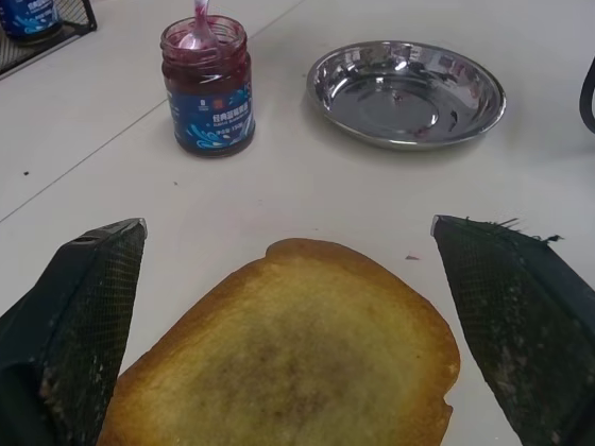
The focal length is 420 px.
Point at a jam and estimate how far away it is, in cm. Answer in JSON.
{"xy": [207, 80], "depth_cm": 25.2}
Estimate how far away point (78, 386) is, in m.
0.065
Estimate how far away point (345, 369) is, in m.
0.169
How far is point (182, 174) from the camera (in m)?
0.286
